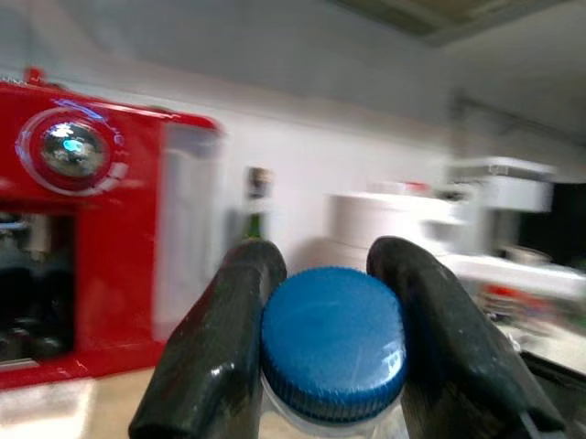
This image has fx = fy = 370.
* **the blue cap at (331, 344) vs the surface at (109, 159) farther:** the surface at (109, 159)
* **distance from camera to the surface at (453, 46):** 836 mm
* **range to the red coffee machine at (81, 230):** 340 mm
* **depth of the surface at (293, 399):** 63 mm
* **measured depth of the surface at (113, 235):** 349 mm
